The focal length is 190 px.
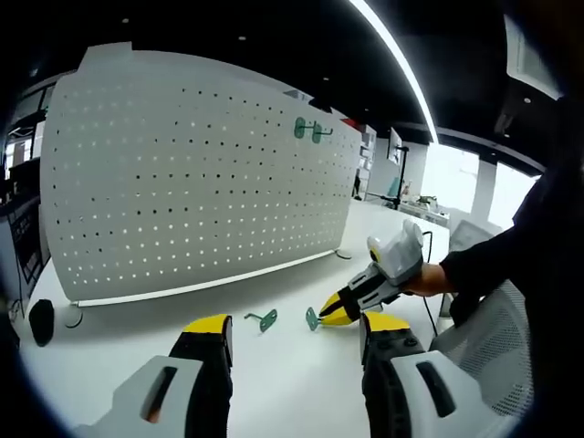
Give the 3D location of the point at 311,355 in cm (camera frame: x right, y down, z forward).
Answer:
(2.5, 18.1, 22.4)

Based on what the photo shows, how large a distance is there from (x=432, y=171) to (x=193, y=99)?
5690mm

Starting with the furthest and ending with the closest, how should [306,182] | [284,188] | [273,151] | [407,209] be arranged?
1. [407,209]
2. [306,182]
3. [284,188]
4. [273,151]

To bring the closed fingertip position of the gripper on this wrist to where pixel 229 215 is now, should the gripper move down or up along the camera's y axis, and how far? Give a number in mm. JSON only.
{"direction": "up", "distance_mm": 66}

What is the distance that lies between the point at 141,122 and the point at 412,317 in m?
0.573

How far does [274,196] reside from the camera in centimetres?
36.8

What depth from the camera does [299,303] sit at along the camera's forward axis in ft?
1.101

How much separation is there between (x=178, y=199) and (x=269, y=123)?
0.652 feet

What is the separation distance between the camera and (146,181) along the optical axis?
208 mm

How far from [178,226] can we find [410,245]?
0.332 m

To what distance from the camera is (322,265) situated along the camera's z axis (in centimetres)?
48.7

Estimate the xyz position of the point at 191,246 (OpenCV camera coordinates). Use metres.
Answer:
(-0.169, 0.036, 0.286)

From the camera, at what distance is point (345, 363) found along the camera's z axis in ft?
0.693

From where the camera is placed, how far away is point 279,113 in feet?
1.022

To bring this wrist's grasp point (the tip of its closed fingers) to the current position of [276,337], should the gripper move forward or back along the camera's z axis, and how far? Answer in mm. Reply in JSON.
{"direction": "forward", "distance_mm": 126}

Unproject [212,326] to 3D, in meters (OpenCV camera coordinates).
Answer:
(-0.042, 0.052, 0.084)

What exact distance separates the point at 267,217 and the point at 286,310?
0.178 meters

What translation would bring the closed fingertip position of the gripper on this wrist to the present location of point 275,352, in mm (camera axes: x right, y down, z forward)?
(-23, 123, 97)

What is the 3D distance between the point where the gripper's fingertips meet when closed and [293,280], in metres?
0.290

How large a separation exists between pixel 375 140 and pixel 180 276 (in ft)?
18.127

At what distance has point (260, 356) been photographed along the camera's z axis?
211mm

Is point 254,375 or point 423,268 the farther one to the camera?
point 423,268

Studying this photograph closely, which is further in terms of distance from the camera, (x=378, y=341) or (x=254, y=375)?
(x=254, y=375)

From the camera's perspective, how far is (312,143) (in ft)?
1.273

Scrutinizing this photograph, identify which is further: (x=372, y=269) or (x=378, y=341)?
(x=372, y=269)

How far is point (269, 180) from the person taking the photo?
349 millimetres

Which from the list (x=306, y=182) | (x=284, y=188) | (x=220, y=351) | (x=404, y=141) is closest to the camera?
(x=220, y=351)
